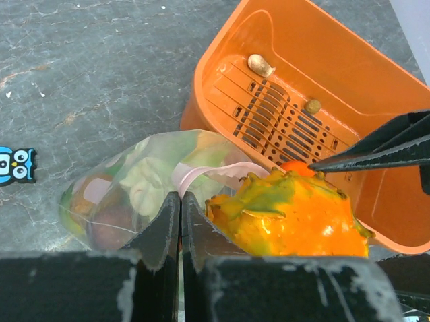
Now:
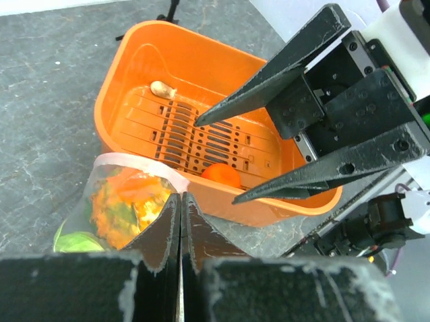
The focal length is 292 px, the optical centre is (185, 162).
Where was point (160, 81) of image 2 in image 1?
[260, 56]
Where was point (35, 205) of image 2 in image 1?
[106, 143]
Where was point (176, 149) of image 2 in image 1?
[257, 132]
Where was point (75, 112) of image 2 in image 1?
[167, 62]
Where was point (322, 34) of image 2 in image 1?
moved
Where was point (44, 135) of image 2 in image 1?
[132, 77]
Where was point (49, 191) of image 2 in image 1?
[123, 134]
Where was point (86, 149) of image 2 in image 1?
[168, 103]
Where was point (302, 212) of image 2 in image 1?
[387, 243]
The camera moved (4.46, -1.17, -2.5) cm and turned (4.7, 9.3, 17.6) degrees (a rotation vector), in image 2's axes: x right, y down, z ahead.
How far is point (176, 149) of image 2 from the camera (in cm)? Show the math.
Same point in image 1: (257, 132)
Lens distortion: small
Without the rotation = (257, 132) rotated by (-4.7, -9.3, -17.6) degrees = (200, 144)
Shift in x = 200 - 176 = 24 px
Pixels from centre = 200 - 185 = 15 px
Depth = (focal length · move right - pixels from centre · move ahead) / shift = (292 · 4.46 - 15 · (-2.5)) / 24 = (1302.32 - (-37.5)) / 24 = 1339.82 / 24 = 55.8 cm
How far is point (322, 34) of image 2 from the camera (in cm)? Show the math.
Same point in image 1: it moved, so can't triangulate
Depth by eye ≈ 19.0 cm
